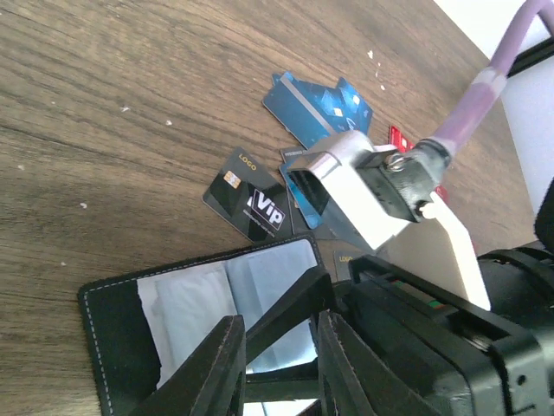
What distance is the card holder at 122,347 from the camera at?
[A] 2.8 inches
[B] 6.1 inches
B
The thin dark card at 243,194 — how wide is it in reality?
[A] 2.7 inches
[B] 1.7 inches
A
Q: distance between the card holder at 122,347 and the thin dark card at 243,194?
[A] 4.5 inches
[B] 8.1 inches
A
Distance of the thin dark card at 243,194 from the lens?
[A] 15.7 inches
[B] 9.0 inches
B
